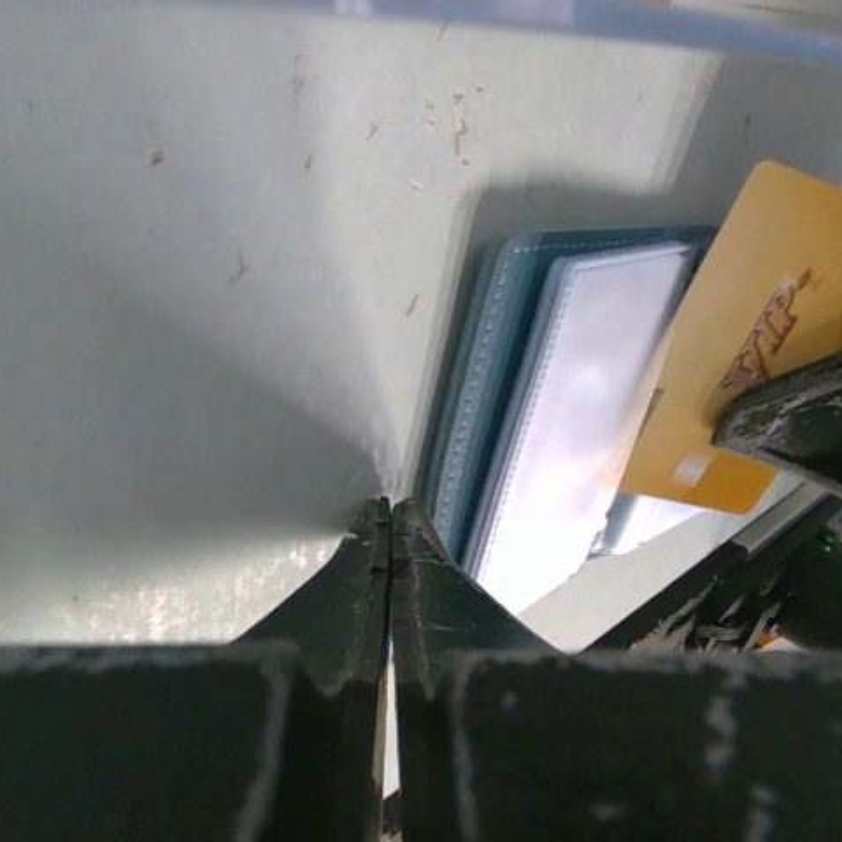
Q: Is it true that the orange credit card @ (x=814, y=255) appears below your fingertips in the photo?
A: no
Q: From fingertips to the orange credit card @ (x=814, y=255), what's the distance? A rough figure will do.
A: 12 centimetres
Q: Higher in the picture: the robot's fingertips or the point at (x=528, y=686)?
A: the robot's fingertips
